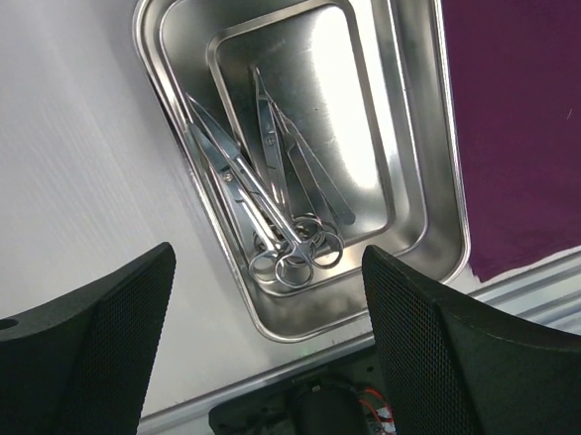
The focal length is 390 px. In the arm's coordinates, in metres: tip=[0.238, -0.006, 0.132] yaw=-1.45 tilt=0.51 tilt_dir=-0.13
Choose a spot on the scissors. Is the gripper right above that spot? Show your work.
Scissors: at (297, 252)
Spot straight below the gripper: (244, 167)
Offset right in the image ≈ 0.038 m
Offset up in the image ≈ -0.065 m
Image right, in the arm's axes = (cos(yaw), sin(yaw)) = (cos(-1.45), sin(-1.45)) = (0.121, -0.993)
Image up, in the arm's axes = (-sin(yaw), cos(yaw)) = (0.993, 0.121)
Move = offset right × image right + offset up × image up = 0.038 × (0.121, -0.993) + (-0.065) × (0.993, 0.121) = (-0.060, -0.046) m
Target = tip + move = (0.238, -0.006) + (-0.060, -0.046) = (0.178, -0.052) m
Length of the move = √((-0.060)² + (-0.046)²) = 0.076 m
Lined up (within 0.02 m)? 0.076 ≥ 0.02, so no
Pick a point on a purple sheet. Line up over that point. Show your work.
Purple sheet: at (512, 9)
Spot straight below the gripper: (244, 167)
Offset right in the image ≈ 0.178 m
Offset up in the image ≈ 0.100 m
Image right, in the arm's axes = (cos(yaw), sin(yaw)) = (cos(-1.45), sin(-1.45)) = (0.121, -0.993)
Image up, in the arm's axes = (-sin(yaw), cos(yaw)) = (0.993, 0.121)
Move = offset right × image right + offset up × image up = 0.178 × (0.121, -0.993) + 0.100 × (0.993, 0.121) = (0.121, -0.165) m
Target = tip + move = (0.238, -0.006) + (0.121, -0.165) = (0.359, -0.171) m
Length of the move = √(0.121² + (-0.165)²) = 0.205 m
Lined up before the move (within 0.02 m)? 0.205 ≥ 0.02, so no
